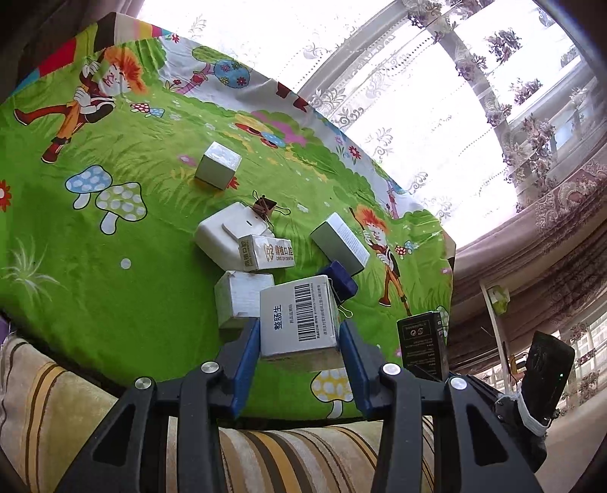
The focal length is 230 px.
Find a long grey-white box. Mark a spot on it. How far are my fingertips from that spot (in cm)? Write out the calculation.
Where the fingertips would meet: pixel (298, 322), depth: about 13.1 cm
Long grey-white box: pixel (339, 245), depth: about 31.0 cm
Forward = object depth - fingertip depth = 31.0 - 13.1 = 17.9 cm
Right of the fingertips: about 5.4 cm
Down from the fingertips: about -5.7 cm
Straight-line distance = sqrt(forward^2 + right^2 + down^2) = sqrt(17.9^2 + 5.4^2 + (-5.7)^2) = 19.5 cm
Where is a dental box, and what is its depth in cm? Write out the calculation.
Location: (267, 253)
Edges: (264, 236), (268, 269)
Size in the image = sqrt((268 - 264)^2 + (269 - 236)^2) = 33 px
True size: about 3.1 cm
Distance from the camera = focal length * true size / size in the image = 230 * 3.1 / 33 = 21.6 cm
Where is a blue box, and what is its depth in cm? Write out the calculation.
Location: (339, 279)
Edges: (326, 266), (349, 298)
Size in the image = sqrt((349 - 326)^2 + (298 - 266)^2) = 39 px
True size: about 4.9 cm
Distance from the camera = focal length * true size / size in the image = 230 * 4.9 / 39 = 28.9 cm
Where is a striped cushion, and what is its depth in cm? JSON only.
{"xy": [303, 454], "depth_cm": 11.6}
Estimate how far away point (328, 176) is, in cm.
47.8
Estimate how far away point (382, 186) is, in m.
0.617
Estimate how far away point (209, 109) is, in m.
0.346
